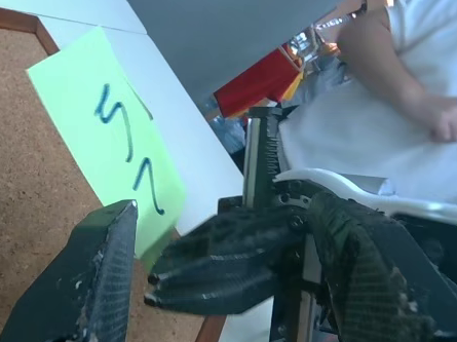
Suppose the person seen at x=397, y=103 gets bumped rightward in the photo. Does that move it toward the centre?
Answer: No
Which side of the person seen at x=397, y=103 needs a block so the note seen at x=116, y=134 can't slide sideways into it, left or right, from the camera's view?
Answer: Left
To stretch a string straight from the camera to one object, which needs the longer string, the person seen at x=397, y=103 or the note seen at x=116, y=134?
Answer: The person
